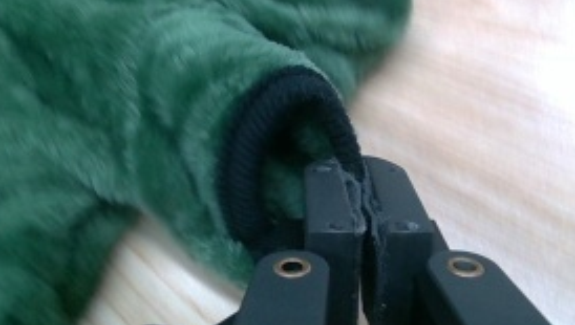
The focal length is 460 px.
* **pixel of the ribbed cuff:** (x=290, y=143)
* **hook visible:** N
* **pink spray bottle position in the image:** Not in frame
